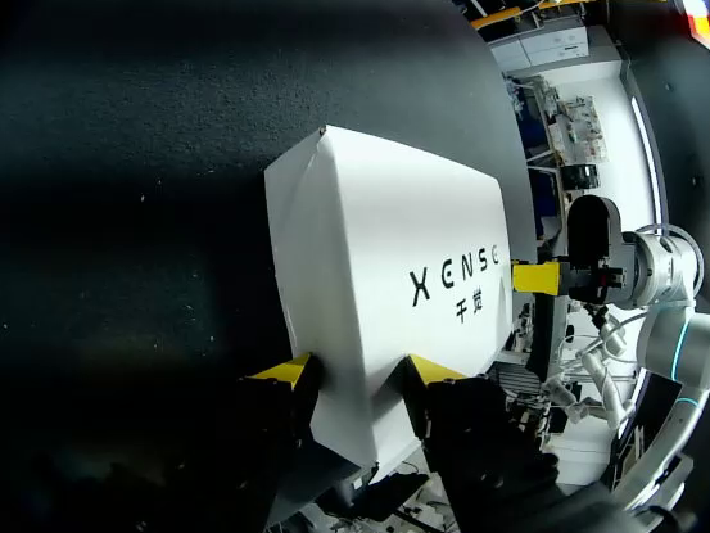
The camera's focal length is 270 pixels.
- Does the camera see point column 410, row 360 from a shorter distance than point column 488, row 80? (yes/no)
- yes
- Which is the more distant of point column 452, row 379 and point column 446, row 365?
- point column 446, row 365
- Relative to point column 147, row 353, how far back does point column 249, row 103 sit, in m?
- 0.03m
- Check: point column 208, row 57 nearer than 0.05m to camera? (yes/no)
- no
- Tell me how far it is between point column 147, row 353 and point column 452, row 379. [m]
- 0.11m
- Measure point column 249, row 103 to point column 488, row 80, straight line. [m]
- 0.53m
